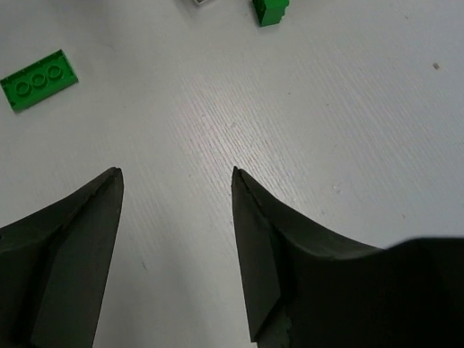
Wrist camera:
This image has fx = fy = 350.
Prompt: Quick question, how long is the green lego at (50, 74)? Answer in cm.
Response: 6.4 cm

Prompt: From where this photo was taken, how far away is the green lego at (50, 74)? Answer in cm.
Response: 32.6 cm

